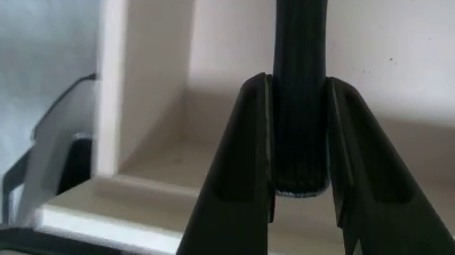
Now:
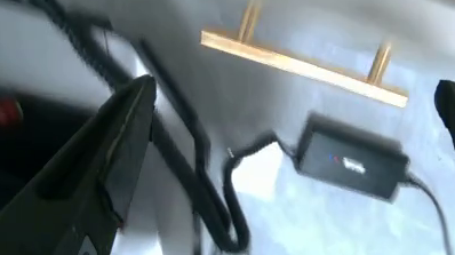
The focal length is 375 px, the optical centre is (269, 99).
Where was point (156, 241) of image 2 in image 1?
out of view
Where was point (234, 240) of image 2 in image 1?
out of view
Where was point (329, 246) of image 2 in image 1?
out of view
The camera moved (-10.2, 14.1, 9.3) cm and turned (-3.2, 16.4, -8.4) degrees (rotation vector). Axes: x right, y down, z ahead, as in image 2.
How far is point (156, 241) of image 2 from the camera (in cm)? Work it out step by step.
Match in image 1: out of view, so can't triangulate
Depth ~ 47.0 cm
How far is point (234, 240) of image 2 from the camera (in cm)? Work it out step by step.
Match in image 1: out of view, so can't triangulate
Depth ~ 51.0 cm
